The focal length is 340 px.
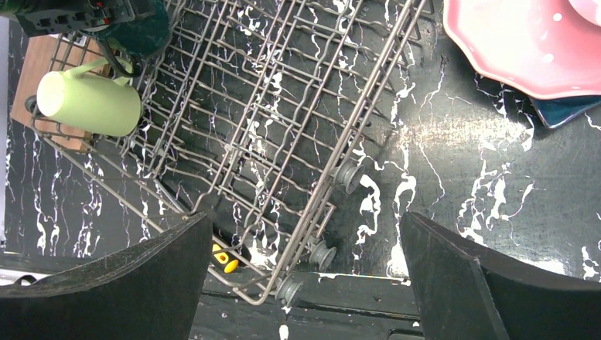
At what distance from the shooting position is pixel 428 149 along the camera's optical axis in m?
0.347

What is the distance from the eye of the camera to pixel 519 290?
6.5cm

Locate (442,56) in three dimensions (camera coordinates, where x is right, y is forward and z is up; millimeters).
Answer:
(149, 347, 119)

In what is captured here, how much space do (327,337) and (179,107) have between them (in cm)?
36.8

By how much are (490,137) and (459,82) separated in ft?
0.211

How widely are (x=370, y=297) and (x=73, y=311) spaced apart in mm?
350

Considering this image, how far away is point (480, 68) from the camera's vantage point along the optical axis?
27.7cm

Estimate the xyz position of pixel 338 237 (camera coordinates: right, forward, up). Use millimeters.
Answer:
(44, 384, -78)

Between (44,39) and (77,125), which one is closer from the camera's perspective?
(77,125)

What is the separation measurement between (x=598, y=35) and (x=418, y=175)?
0.184 meters

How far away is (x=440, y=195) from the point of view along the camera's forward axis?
34.0 cm

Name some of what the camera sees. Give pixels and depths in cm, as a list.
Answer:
- pink speckled plate [535,45]: 27.7 cm
- blue dish [565,110]: 27.4 cm

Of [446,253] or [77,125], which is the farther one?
[77,125]

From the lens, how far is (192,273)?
0.123m

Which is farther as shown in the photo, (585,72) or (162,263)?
(585,72)

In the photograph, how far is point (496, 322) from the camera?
0.237 feet

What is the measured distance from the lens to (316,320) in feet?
1.284

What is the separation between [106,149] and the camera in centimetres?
55.2
